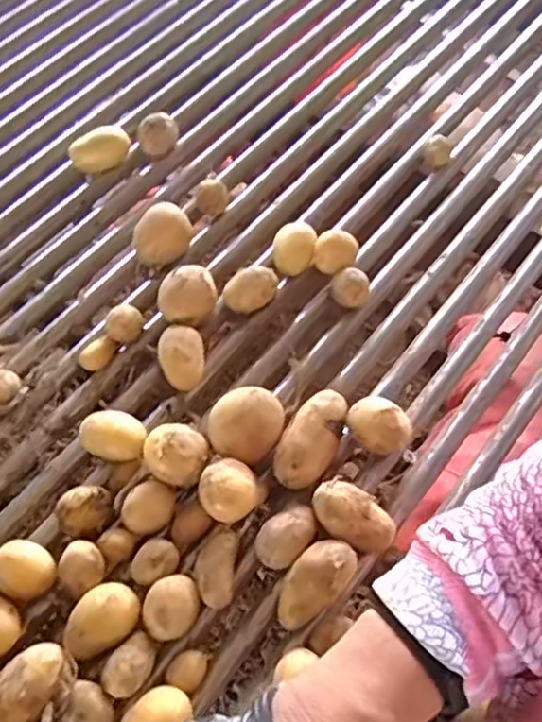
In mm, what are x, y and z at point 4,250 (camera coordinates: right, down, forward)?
(-237, -98, 593)

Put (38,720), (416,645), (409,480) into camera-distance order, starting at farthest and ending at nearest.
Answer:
(409,480) > (38,720) > (416,645)

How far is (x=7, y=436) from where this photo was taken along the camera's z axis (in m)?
0.50

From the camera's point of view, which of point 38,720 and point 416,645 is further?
point 38,720

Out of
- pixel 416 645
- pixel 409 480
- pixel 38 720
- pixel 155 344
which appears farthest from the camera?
pixel 155 344

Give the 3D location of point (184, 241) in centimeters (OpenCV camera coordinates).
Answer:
(-7.4, -10.2, 56.9)

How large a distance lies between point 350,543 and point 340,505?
0.091ft

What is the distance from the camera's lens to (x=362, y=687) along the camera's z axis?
0.890 feet

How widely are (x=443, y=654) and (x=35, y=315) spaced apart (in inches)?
17.10

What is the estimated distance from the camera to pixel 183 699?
396 millimetres

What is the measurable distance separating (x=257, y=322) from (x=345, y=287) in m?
0.08

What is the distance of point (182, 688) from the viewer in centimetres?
40.5

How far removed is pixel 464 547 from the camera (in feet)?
0.95

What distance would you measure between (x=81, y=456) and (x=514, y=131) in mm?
501

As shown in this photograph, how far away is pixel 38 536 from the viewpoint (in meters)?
0.46

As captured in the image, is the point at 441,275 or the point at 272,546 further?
the point at 441,275

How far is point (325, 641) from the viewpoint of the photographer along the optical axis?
0.42m

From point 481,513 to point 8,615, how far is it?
0.30 meters

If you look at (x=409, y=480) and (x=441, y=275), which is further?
(x=441, y=275)

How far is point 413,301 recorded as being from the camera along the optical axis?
0.55m

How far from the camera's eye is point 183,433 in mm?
460

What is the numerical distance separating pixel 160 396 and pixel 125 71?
489 mm

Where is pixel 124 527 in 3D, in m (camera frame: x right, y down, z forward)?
(-0.102, 0.117, 0.456)
